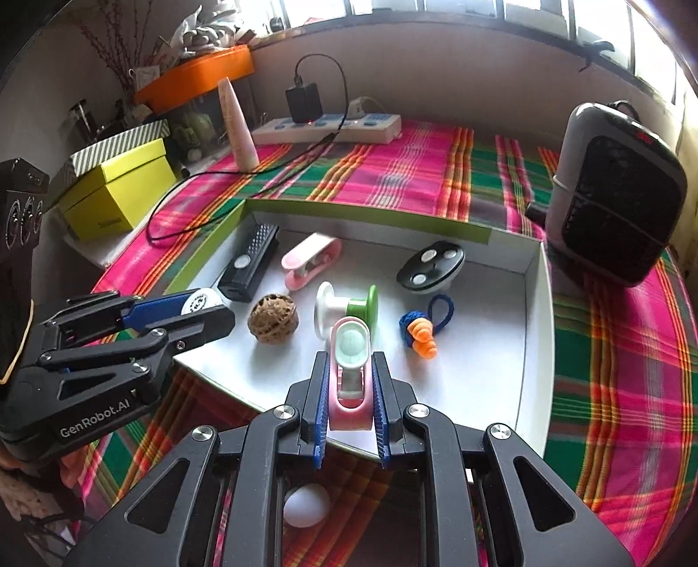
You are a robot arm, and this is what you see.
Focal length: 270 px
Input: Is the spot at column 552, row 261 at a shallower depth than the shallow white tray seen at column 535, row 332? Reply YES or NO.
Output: NO
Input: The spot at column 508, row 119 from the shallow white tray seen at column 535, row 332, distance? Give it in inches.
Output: Roughly 16.9 inches.
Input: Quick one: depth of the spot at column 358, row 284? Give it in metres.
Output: Somewhere near 0.184 metres.
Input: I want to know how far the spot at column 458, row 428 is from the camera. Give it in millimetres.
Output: Roughly 72 millimetres.
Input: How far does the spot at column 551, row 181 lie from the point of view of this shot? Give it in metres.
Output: That's 0.245 metres.
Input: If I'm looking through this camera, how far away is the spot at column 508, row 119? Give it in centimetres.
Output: Looks like 33.9 centimetres.
